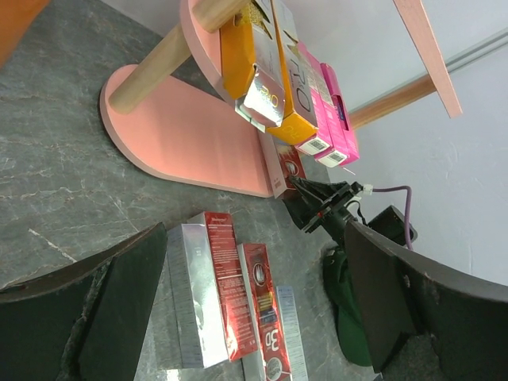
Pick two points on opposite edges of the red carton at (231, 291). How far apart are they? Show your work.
True size ~ 19.3 cm
Edge pixels: (208, 212), (249, 352)
Size in pixels = sqrt((249 - 208)**2 + (352 - 212)**2) = 146 px
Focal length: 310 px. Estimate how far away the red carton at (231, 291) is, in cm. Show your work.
Depth = focal length * true size / size in pixels = 310 * 19.3 / 146 = 41.0 cm
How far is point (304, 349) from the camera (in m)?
0.556
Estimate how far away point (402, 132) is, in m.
0.858
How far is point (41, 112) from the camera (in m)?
0.347
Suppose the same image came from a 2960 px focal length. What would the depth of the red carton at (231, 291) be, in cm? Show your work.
Depth = focal length * true size / size in pixels = 2960 * 19.3 / 146 = 391.3 cm
